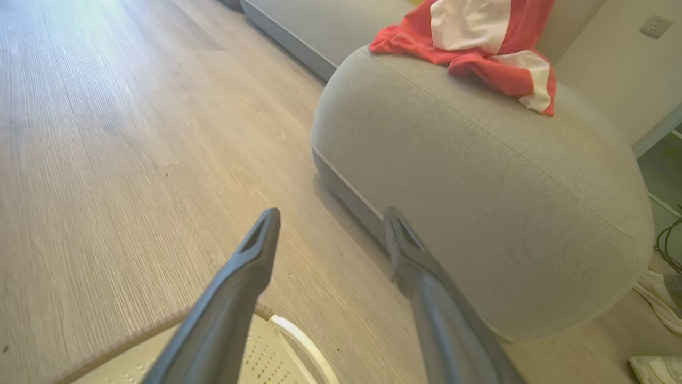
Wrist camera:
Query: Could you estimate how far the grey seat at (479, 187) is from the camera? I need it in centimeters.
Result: approximately 36.4 centimeters
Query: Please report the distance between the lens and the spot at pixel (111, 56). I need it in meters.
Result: approximately 0.787 meters
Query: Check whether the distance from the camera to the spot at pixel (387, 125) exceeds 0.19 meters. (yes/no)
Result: yes
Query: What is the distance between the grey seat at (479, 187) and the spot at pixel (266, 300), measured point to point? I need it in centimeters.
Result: approximately 37.6 centimeters
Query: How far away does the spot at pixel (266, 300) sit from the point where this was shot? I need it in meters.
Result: approximately 0.431 meters
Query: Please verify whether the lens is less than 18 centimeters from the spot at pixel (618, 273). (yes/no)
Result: no
